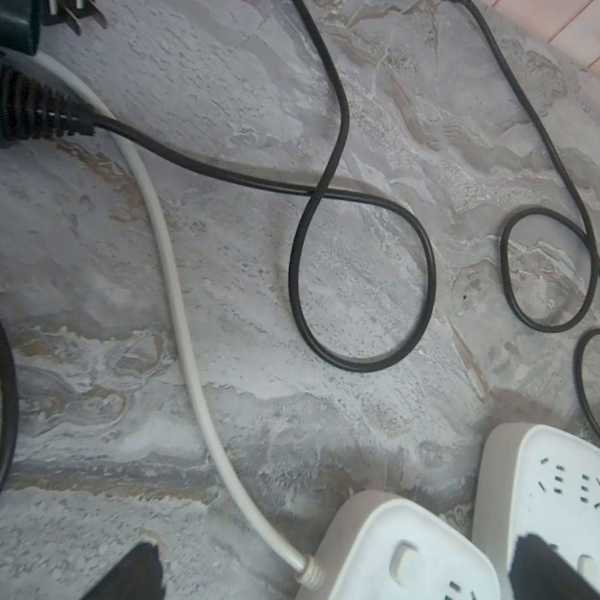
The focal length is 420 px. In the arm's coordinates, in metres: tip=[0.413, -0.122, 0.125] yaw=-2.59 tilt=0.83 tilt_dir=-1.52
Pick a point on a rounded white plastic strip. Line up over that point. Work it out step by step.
Rounded white plastic strip: at (301, 561)
Spot straight below the gripper: (235, 498)
Error right in the image ≈ 0.029 m
Error up in the image ≈ -0.025 m
Image right, in the arm's axes = (cos(yaw), sin(yaw)) = (cos(-2.59), sin(-2.59)) = (-0.852, -0.524)
Image up, in the arm's axes = (-sin(yaw), cos(yaw)) = (0.524, -0.852)
Move = error right * image right + error up * image up = 0.029 * (-0.852, -0.524) + (-0.025) * (0.524, -0.852) = (-0.038, 0.006) m
New position = tip + move = (0.413, -0.122) + (-0.038, 0.006) = (0.375, -0.116) m
Distance to move = sqrt((-0.038)^2 + 0.006^2) = 0.038 m
Lined up to begin with (within 0.02 m)? 0.038 >= 0.02, so no
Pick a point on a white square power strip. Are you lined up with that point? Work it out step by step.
White square power strip: at (544, 481)
Spot straight below the gripper: (235, 498)
Error right in the image ≈ 0.174 m
Error up in the image ≈ -0.001 m
Image right, in the arm's axes = (cos(yaw), sin(yaw)) = (cos(-2.59), sin(-2.59)) = (-0.852, -0.524)
Image up, in the arm's axes = (-sin(yaw), cos(yaw)) = (0.524, -0.852)
Move = error right * image right + error up * image up = 0.174 * (-0.852, -0.524) + (-0.001) * (0.524, -0.852) = (-0.149, -0.090) m
New position = tip + move = (0.413, -0.122) + (-0.149, -0.090) = (0.264, -0.212) m
Distance to move = sqrt((-0.149)^2 + (-0.090)^2) = 0.174 m
Lined up (within 0.02 m)? 0.174 >= 0.02, so no
